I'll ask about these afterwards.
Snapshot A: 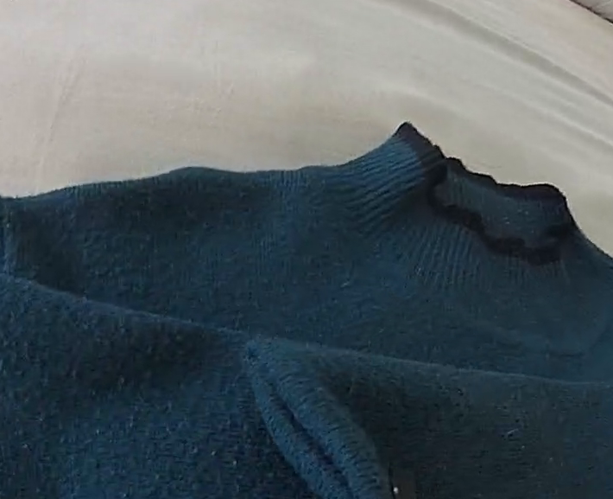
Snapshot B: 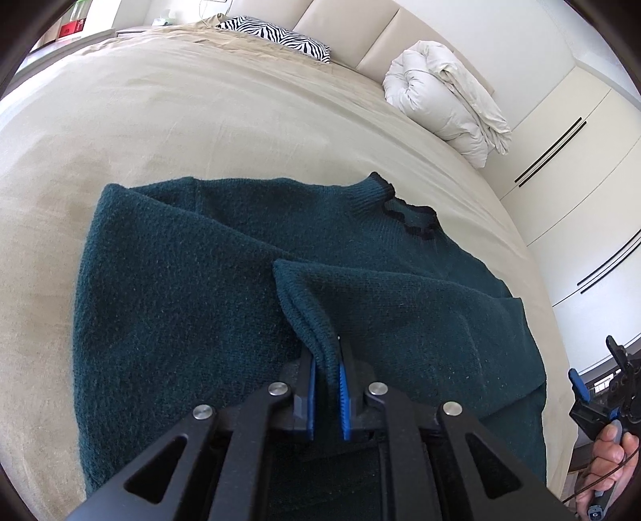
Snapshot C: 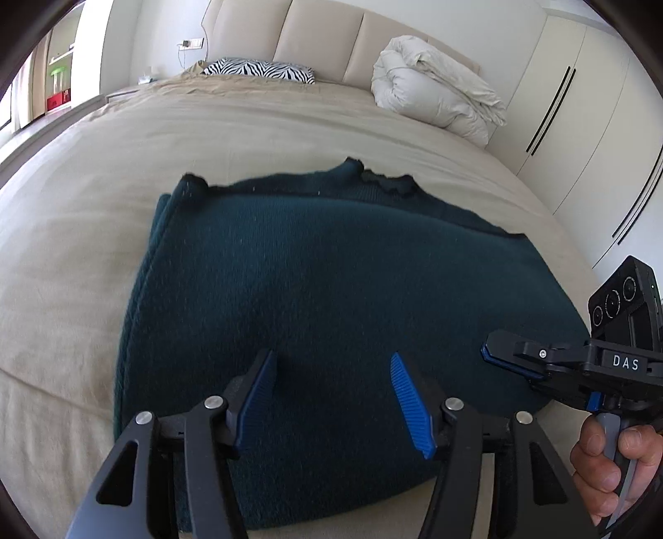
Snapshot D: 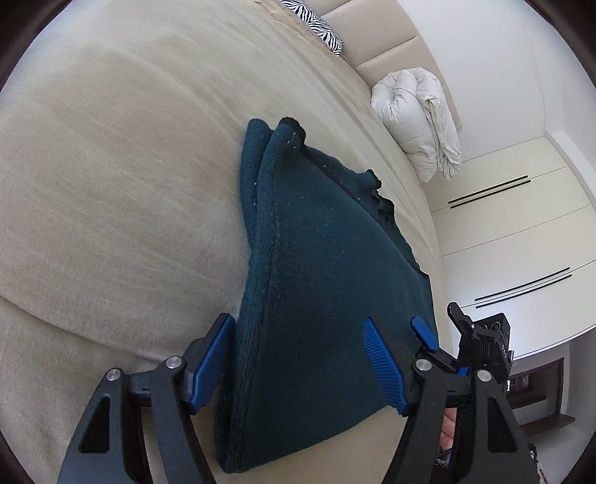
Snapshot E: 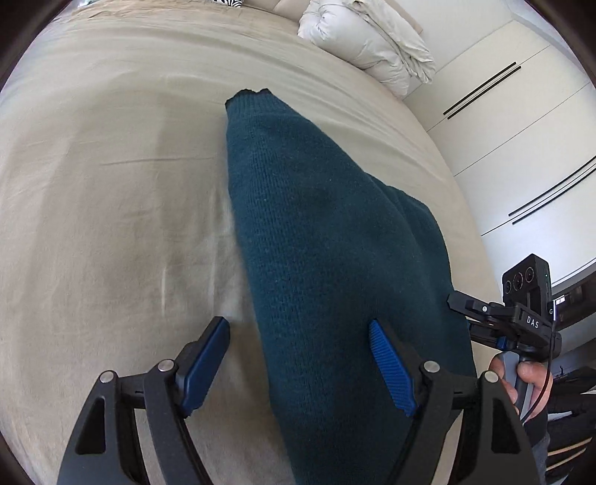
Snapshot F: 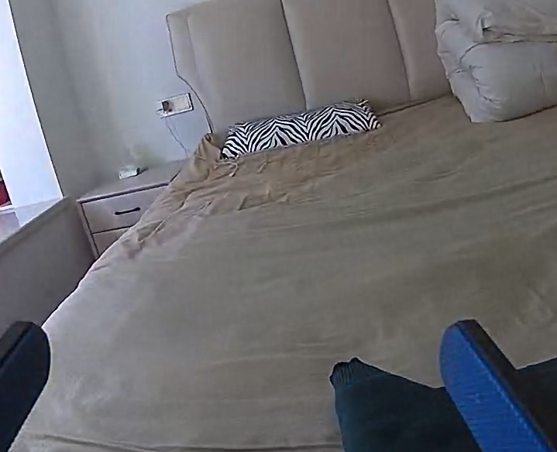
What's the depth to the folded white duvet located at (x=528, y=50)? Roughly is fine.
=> 131 cm.
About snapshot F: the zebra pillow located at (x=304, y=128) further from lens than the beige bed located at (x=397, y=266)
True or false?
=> True.
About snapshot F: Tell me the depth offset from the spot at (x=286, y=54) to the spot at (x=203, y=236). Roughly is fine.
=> -91 cm.
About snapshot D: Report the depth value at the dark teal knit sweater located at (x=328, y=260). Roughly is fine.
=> 17 cm.
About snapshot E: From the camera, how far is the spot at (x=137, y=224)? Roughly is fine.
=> 11 cm.
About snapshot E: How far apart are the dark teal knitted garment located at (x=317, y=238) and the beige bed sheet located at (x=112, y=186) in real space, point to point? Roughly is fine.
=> 14 cm.
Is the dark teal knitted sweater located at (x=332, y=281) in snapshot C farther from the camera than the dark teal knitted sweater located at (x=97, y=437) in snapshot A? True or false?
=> True.
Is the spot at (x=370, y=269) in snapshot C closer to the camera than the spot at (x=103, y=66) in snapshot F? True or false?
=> True.
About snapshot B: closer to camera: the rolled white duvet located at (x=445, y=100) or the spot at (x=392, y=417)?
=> The spot at (x=392, y=417).
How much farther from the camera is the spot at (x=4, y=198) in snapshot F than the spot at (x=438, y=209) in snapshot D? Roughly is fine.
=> 33 cm.
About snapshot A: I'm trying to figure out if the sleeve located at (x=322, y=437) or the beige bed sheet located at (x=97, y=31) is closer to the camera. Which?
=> The sleeve.
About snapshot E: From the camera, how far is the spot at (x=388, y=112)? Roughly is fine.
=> 57 cm.
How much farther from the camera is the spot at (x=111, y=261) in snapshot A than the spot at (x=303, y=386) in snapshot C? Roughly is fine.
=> 3 cm.
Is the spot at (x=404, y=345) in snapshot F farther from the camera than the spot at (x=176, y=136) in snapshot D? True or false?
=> True.
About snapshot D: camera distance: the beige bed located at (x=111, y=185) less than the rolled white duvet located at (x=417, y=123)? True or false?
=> True.
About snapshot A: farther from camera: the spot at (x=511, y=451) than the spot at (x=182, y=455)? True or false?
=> True.
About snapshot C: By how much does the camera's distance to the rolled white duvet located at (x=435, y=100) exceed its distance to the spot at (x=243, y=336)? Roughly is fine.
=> 73 cm.
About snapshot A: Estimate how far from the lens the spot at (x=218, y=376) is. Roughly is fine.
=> 14 cm.
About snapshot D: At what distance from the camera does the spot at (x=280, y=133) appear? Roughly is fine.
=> 17 cm.
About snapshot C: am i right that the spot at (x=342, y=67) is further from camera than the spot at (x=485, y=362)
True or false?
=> True.
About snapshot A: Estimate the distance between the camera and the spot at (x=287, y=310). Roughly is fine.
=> 16 cm.
